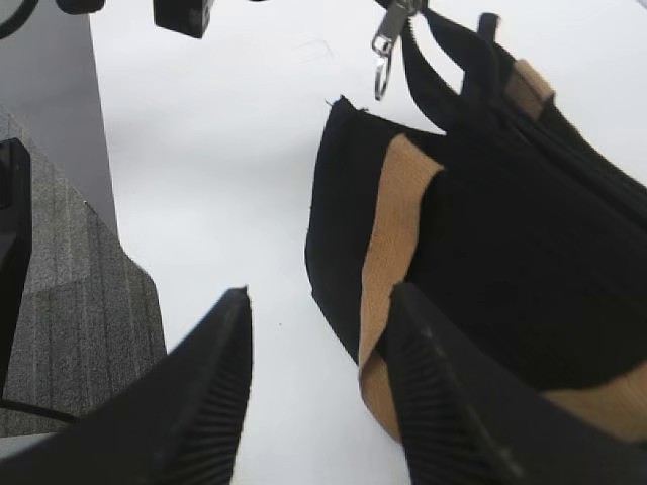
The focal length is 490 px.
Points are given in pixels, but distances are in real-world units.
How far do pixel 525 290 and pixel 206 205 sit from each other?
30.2 centimetres

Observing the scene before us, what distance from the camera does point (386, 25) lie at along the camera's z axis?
0.210 m

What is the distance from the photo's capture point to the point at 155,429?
6.6cm

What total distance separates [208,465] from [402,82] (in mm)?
444

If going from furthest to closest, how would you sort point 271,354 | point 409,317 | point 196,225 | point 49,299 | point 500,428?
point 49,299
point 196,225
point 271,354
point 409,317
point 500,428

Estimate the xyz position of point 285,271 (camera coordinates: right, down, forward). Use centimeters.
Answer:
(-3.2, 3.7, 38.7)

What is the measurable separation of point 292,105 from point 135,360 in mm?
804

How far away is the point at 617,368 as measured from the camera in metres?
0.171

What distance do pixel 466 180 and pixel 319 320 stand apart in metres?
0.188

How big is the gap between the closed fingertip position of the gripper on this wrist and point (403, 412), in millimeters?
27

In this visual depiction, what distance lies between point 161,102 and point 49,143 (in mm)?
475

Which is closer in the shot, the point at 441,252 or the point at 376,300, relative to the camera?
the point at 441,252

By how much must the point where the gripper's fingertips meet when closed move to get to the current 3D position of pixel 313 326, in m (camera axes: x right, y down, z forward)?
(-0.008, 0.049, 0.238)

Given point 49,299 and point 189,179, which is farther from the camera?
point 49,299

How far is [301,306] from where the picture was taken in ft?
1.213

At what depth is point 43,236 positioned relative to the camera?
126.8cm

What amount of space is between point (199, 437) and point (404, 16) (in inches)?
7.17

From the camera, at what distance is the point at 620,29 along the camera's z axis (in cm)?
47.2

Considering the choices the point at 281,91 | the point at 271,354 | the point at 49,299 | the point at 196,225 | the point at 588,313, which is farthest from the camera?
the point at 49,299

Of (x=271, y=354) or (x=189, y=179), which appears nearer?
(x=271, y=354)

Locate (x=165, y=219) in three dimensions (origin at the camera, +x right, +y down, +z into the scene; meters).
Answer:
(-0.140, -0.004, 0.432)

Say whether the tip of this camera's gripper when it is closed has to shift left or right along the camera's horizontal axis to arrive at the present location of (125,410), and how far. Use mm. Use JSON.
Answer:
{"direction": "left", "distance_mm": 27}

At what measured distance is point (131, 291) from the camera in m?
1.160

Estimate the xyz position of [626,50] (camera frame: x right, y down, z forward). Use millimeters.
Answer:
(275, -160, 457)

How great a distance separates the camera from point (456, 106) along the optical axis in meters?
0.222

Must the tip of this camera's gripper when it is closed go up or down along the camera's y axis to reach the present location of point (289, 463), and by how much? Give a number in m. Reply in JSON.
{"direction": "down", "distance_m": 0.124}

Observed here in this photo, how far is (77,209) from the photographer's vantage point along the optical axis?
130.7cm
